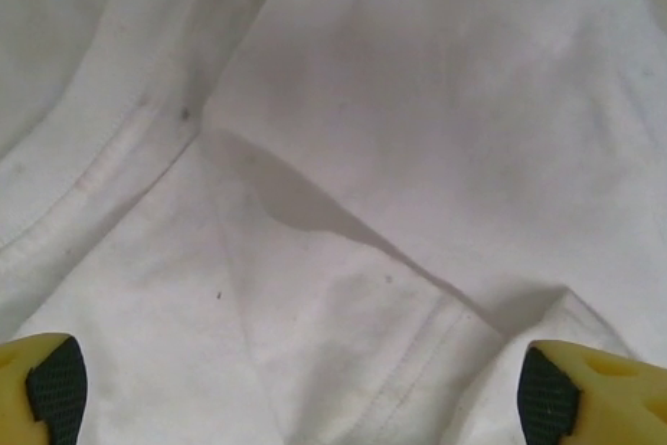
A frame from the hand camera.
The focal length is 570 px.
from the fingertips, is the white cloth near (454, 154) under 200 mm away yes
